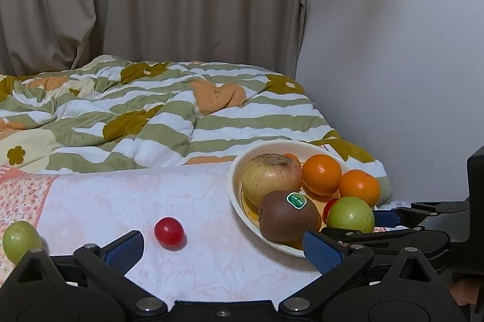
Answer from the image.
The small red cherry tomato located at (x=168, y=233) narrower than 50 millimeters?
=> yes
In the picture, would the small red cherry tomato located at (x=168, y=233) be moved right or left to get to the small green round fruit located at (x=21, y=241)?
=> left
